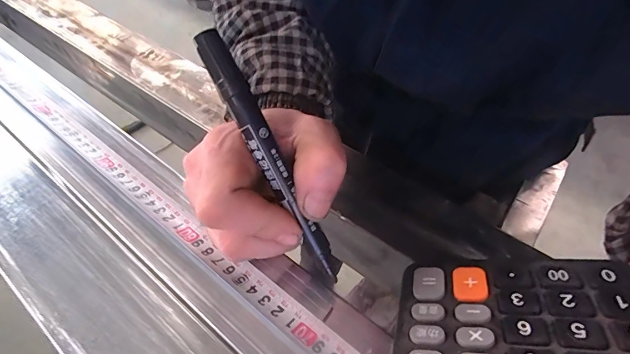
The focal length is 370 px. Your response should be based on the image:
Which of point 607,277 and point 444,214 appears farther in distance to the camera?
point 444,214

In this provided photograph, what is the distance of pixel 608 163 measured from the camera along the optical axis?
677 mm

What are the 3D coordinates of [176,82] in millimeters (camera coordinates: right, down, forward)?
(-174, -118, 470)

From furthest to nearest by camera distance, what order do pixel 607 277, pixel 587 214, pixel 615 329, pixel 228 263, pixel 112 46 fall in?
1. pixel 587 214
2. pixel 112 46
3. pixel 228 263
4. pixel 607 277
5. pixel 615 329

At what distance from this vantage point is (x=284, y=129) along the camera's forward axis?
0.696ft

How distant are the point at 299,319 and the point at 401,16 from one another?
0.608ft

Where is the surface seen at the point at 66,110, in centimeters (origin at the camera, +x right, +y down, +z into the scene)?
(-21.6, -5.7, 32.6)

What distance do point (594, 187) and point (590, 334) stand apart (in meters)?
0.642

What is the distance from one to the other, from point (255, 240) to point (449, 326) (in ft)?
0.346

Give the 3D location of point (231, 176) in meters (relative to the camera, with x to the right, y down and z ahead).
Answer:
(-0.038, 0.000, 0.172)

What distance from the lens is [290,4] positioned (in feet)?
0.987

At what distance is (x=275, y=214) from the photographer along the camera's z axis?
180 millimetres

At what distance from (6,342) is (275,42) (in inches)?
48.66

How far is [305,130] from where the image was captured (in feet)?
0.663

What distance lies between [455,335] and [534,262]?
0.213 feet

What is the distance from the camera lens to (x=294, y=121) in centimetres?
21.5

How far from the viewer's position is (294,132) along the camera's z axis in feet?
0.678

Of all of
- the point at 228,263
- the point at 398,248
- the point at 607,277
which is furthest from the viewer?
the point at 398,248

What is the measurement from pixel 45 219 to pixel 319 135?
209 millimetres

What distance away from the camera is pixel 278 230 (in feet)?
0.603

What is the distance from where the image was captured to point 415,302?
203 mm

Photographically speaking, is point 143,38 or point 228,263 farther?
point 143,38

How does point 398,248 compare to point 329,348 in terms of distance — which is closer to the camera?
point 329,348
